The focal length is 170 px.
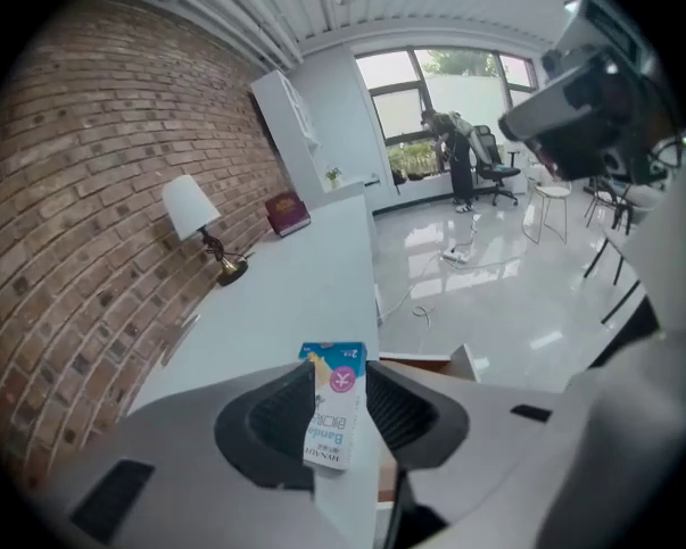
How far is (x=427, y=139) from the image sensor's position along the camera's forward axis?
2.224 meters

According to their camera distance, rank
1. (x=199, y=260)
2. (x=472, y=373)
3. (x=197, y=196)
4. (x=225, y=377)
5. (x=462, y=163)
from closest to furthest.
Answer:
(x=225, y=377), (x=472, y=373), (x=197, y=196), (x=199, y=260), (x=462, y=163)

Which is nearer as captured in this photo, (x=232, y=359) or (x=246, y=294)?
(x=232, y=359)

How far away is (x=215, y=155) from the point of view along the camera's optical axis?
2.126 ft

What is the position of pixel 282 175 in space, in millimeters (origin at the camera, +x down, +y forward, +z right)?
(-901, 1368, -544)

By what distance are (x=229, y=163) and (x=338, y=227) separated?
2.557 feet

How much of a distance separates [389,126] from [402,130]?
0.212m

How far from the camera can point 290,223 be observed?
2.384ft

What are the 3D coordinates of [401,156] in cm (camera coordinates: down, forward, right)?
(-196.5, 242.1, 96.7)

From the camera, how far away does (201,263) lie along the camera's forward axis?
54.7cm

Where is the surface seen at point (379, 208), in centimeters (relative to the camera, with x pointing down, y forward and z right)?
(-110.6, 271.4, 61.1)

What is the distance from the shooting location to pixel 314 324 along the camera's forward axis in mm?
278

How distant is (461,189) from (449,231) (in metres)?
1.252

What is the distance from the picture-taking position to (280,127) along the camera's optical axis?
1097 millimetres

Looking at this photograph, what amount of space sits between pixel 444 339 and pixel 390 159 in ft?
9.146

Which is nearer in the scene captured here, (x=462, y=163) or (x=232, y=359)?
(x=232, y=359)

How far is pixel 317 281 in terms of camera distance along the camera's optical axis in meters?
0.378

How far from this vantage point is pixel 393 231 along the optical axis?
2.136 meters

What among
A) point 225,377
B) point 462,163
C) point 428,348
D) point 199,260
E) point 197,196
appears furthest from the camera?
point 462,163

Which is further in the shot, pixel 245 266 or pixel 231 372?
pixel 245 266

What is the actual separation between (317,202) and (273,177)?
0.451 meters

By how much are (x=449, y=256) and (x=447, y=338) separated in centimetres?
79.8

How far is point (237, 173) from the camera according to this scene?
807mm
